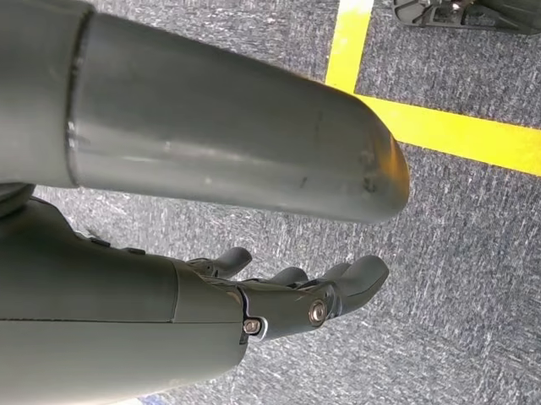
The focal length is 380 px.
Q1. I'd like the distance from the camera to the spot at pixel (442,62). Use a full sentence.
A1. In this image, the depth of the spot at pixel (442,62) is roughly 65.7 cm.

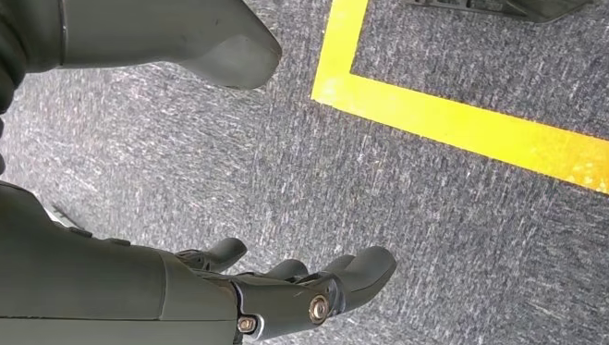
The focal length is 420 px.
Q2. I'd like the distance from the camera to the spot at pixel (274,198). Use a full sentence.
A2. In this image, the depth of the spot at pixel (274,198) is roughly 90.1 cm.

